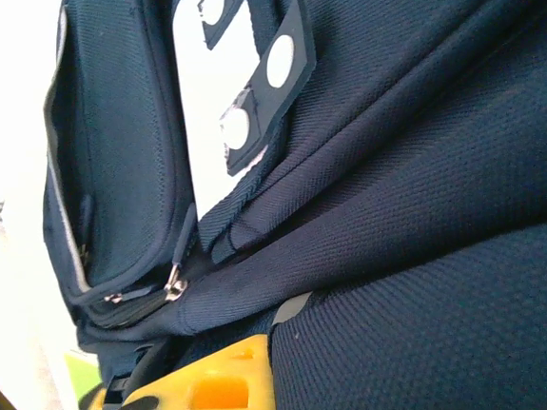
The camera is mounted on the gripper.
please estimate depth for the point at (224, 55)
about 14.5 cm

Depth to the point at (91, 384), please.
about 55.4 cm

Say the depth of the point at (39, 246).
about 61.9 cm

How long would a straight line from the point at (250, 213) to the point at (224, 55) be?
about 6.4 cm

